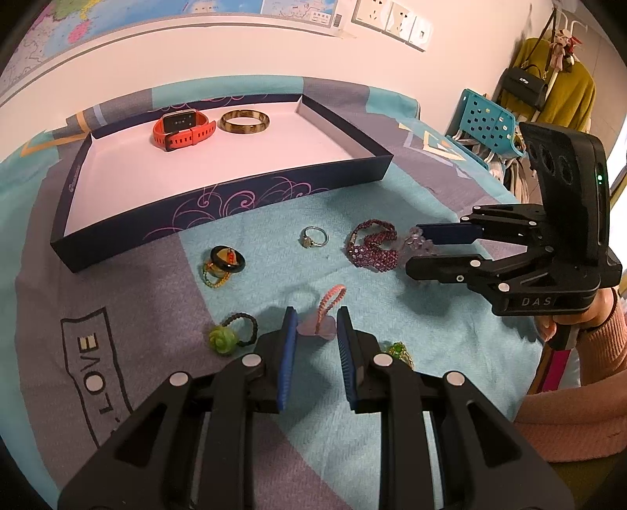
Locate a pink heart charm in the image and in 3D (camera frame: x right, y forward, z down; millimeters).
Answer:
(318, 327), at (2, 124, 39)

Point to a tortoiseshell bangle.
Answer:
(245, 121)

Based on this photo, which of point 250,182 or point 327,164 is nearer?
point 250,182

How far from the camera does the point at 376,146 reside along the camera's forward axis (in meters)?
0.234

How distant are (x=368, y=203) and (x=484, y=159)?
789mm

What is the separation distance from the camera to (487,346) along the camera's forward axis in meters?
0.140

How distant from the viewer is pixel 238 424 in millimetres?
51

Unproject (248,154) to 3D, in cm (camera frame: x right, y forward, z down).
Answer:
(-6.6, 21.8, -9.8)

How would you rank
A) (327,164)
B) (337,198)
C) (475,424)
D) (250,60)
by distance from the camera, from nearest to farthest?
1. (475,424)
2. (327,164)
3. (337,198)
4. (250,60)

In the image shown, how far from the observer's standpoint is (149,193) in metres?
0.160

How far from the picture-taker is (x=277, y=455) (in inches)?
3.25

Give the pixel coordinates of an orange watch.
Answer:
(182, 128)

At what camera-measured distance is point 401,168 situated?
27.6cm

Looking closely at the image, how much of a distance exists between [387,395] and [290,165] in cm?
20.9

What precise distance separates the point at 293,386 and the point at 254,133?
0.254 m

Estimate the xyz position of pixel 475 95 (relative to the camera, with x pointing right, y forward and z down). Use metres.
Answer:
(0.575, 0.578, -0.568)

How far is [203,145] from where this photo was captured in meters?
0.214

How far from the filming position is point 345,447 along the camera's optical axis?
90mm

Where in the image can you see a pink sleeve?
[588, 353]

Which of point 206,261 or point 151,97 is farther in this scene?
point 151,97

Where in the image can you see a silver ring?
(313, 237)

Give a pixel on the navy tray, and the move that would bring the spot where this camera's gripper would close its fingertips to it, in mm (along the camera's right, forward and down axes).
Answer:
[220, 204], offset (-64, 21, -68)

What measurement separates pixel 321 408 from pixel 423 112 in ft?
2.596
